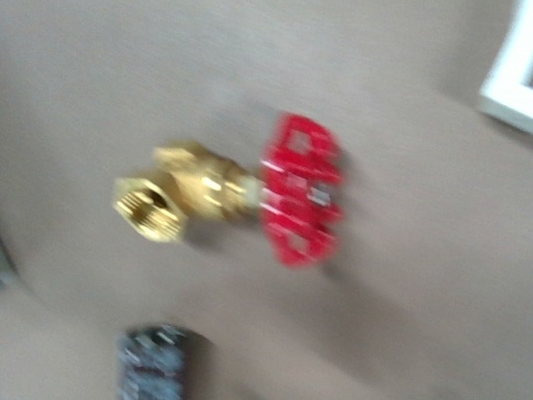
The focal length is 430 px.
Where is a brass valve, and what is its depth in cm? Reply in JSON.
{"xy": [192, 182], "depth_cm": 14.8}
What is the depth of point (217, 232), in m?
0.183
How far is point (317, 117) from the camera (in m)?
0.168
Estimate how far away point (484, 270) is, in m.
0.168
